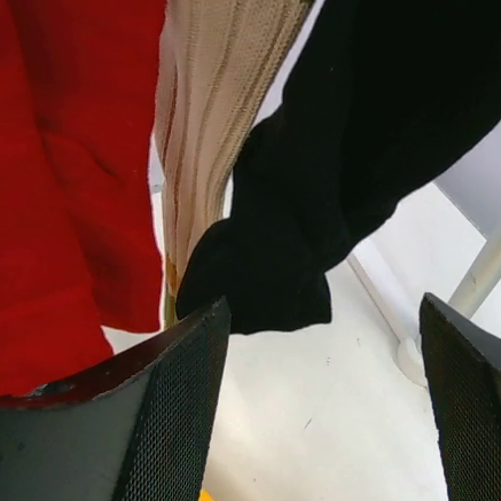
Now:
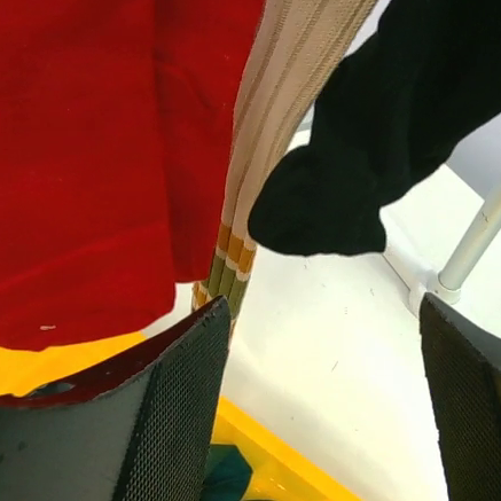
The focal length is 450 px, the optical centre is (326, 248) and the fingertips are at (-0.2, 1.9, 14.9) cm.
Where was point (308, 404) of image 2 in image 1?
[275, 463]
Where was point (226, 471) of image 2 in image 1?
out of view
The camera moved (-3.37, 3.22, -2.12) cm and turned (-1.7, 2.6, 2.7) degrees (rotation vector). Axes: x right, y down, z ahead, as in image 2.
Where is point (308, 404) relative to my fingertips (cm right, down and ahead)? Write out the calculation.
In image 1: (275, 463)
Lens distortion: small
Without the rotation = (275, 463) rotated by (1.7, -2.6, -2.7) degrees = (265, 451)
Shift in y = 451 - 404 = 47 px
Pixels from centre = 451 - 248 = 203 px
Depth = (focal length * move down - pixels from centre * move ahead) / shift = (450 * 3.22 - 203 * (-2.12)) / 47 = (1449 - (-430.36)) / 47 = 1879.36 / 47 = 40.0 cm
Right of the camera = (x - centre x) * depth / focal length = (308 - 326) * 40.0 / 450 = -1.6 cm
Down from the camera = (y - centre y) * depth / focal length = (404 - 248) * 40.0 / 450 = 13.9 cm
Offset = (right, down, depth) - fingertips = (-1.6, 13.9, 40.0) - (-0.2, 1.9, 14.9) = (-1.4, 12.0, 25.1) cm
Between the fingers? no
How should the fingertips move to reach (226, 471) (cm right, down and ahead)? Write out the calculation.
In image 1: out of view, so can't triangulate
Depth by eye ≈ 32.3 cm
Right of the camera ≈ -7.2 cm
Down from the camera ≈ 16.2 cm
Offset = (right, down, depth) - fingertips = (-7.2, 16.2, 32.3) - (-0.2, 1.9, 14.9) = (-7.0, 14.3, 17.4) cm
Between the fingers? no
